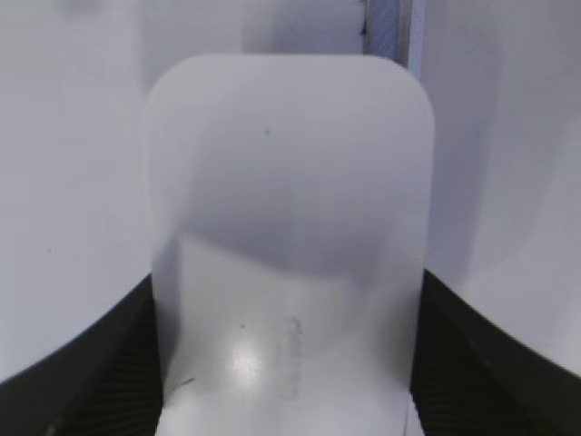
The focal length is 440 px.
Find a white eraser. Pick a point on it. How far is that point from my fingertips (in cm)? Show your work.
Where the fingertips would meet: pixel (288, 294), depth ≈ 12.1 cm
White eraser: pixel (286, 182), depth ≈ 9.5 cm
Ahead = object depth - fingertip depth = 9.5 - 12.1 = -2.6 cm
Right of the fingertips ≈ 0.0 cm
Down from the fingertips ≈ -3.0 cm
Straight-line distance = sqrt(ahead^2 + right^2 + down^2) = sqrt((-2.6)^2 + 0.0^2 + (-3.0)^2) = 4.0 cm
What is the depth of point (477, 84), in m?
0.150
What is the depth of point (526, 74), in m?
0.151
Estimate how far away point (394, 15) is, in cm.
13.4
